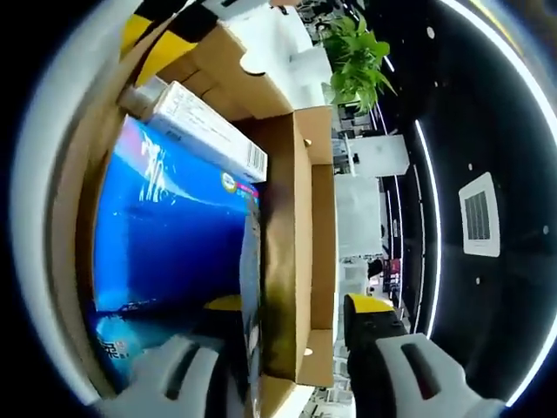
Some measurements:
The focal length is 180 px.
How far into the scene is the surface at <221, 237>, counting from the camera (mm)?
It's 118 millimetres away.
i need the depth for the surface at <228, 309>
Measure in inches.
About 3.4 inches from the camera.
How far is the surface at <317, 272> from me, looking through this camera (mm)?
The surface at <317, 272> sits about 291 millimetres away.
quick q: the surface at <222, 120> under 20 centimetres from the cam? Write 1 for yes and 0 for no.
1
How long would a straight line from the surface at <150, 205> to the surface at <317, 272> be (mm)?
approx 267 millimetres
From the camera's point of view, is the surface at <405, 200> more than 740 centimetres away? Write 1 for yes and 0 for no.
0
